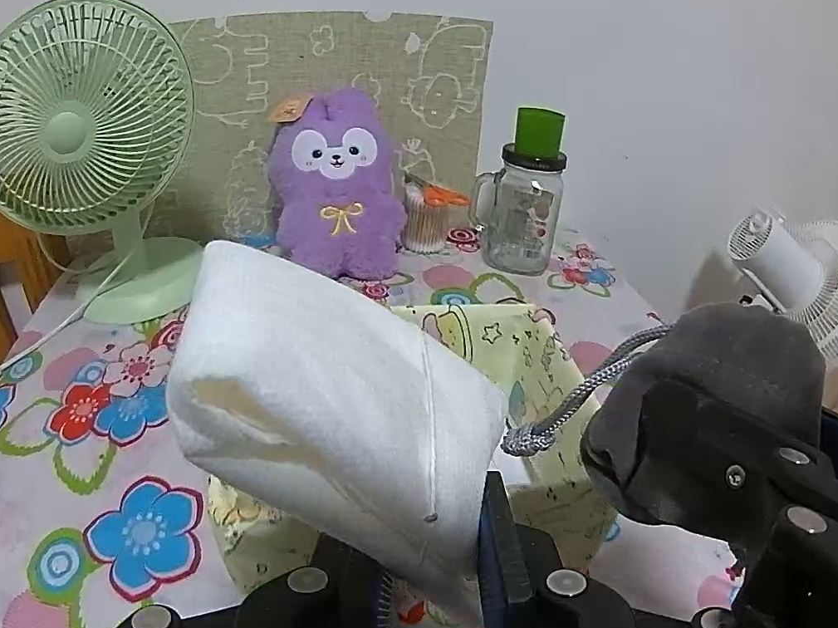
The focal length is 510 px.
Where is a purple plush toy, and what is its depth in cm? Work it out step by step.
Position in the image: (329, 165)
Endpoints: (277, 194), (392, 179)
Apparent size = √((392 - 277)² + (194 - 179)²) = 116 px
Physical size ≈ 12.3 cm
Distance from the camera = focal length × physical size / apparent size = 510 × 12.3 / 116 = 54.1 cm
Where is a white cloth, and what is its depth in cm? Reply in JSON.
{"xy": [315, 401], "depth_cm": 7.6}
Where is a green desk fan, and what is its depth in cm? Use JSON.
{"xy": [80, 101], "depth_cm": 28.8}
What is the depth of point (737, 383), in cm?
10.7
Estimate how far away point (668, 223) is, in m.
0.743
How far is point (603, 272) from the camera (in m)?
0.601
